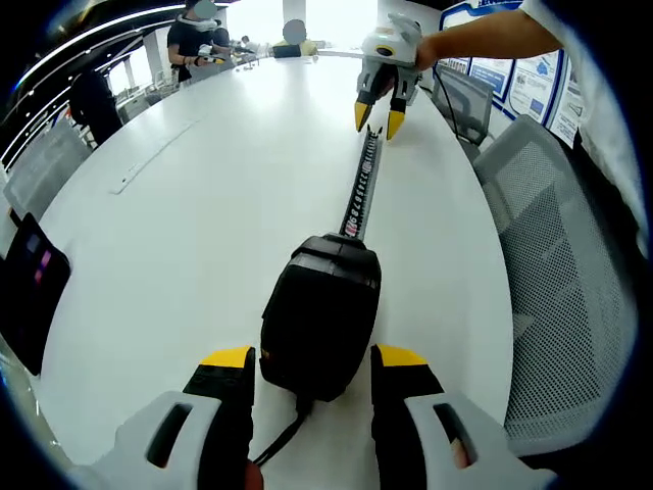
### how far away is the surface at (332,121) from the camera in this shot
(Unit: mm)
352

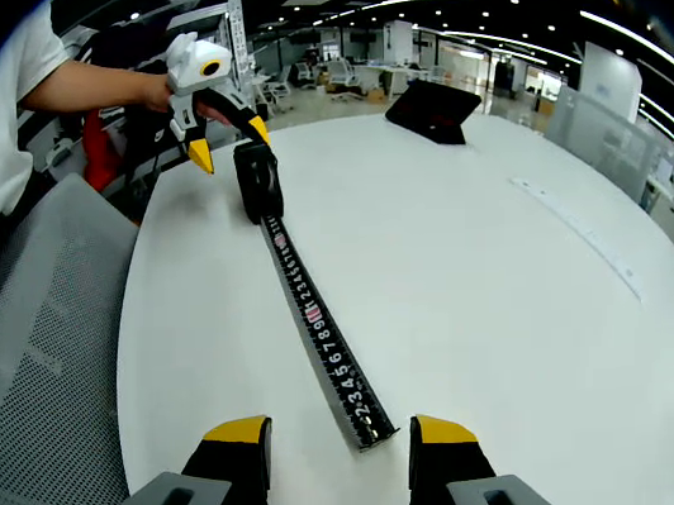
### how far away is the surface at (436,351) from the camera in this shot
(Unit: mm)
173

